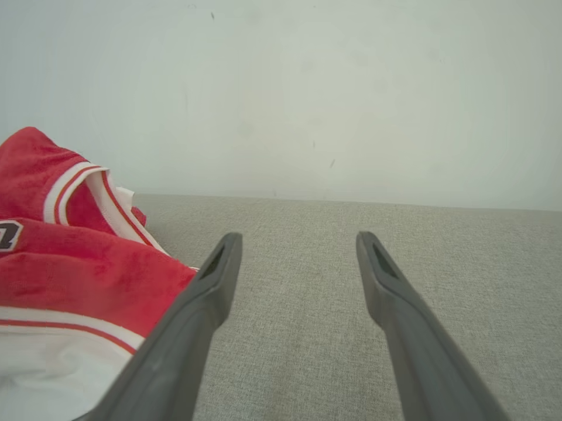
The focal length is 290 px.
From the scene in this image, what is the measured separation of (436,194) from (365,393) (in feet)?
1.30

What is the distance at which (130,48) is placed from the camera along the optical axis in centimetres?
49.9

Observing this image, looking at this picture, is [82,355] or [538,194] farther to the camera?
[538,194]

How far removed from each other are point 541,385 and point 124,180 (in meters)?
0.73

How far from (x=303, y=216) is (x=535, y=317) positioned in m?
0.23

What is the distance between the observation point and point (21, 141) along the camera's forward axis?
226mm

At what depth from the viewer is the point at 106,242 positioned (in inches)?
8.36

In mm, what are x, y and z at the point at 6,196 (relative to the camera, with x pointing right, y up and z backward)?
(-194, 10, -213)

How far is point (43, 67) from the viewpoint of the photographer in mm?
569

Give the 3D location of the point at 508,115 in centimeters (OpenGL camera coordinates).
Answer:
(32.6, 13.7, -37.8)

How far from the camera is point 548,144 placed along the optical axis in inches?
14.87

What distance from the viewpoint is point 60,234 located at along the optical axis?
207mm

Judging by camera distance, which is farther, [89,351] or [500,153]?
[500,153]

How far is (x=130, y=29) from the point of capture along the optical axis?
1.583 feet

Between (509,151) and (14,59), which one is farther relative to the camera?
(14,59)

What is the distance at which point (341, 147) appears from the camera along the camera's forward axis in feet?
1.57

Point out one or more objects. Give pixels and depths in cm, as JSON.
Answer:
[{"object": "garment", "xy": [20, 264], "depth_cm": 19.0}]

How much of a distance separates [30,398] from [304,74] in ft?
1.49
